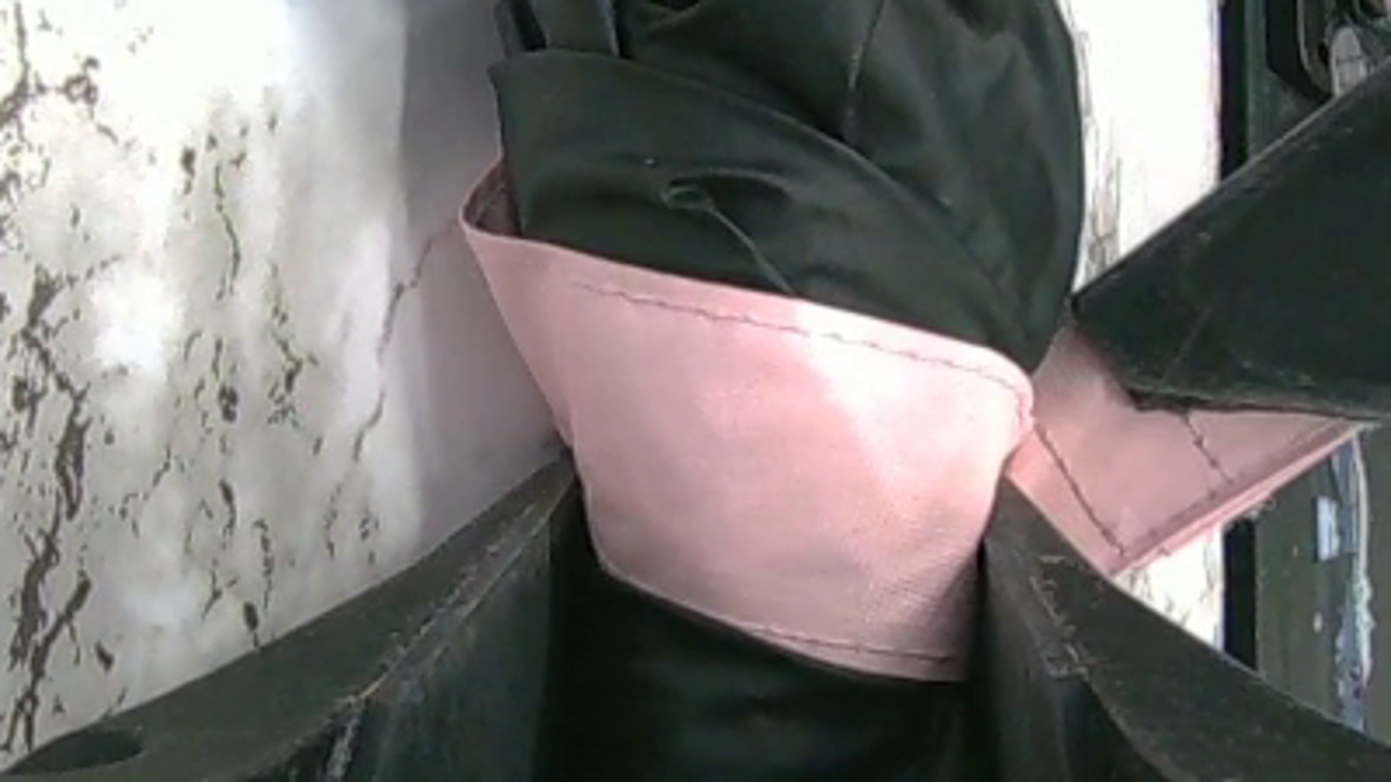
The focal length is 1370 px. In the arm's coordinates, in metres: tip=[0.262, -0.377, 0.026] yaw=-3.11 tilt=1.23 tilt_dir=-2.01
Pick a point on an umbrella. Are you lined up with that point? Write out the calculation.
Umbrella: pixel (777, 231)
Where the gripper would land if it went straight down: (635, 507)
Gap right in the picture ≈ -0.027 m (as if seen from straight overhead; perspective puts the point's pixel right of the landing spot)
Gap up in the picture ≈ 0.023 m
Picture right, in the arm's axes = (cos(yaw), sin(yaw)) = (cos(-3.11), sin(-3.11)) = (-1.000, -0.032)
Picture up, in the arm's axes = (-sin(yaw), cos(yaw)) = (0.032, -1.000)
Move = gap right × picture right + gap up × picture up = -0.027 × (-1.000, -0.032) + 0.023 × (0.032, -1.000) = (0.028, -0.022) m
Goal = tip + move = (0.262, -0.377) + (0.028, -0.022) = (0.290, -0.399) m
Distance to move = √(0.028² + (-0.022)²) = 0.036 m
Lined up (within 0.02 m)? 0.036 ≥ 0.02, so no
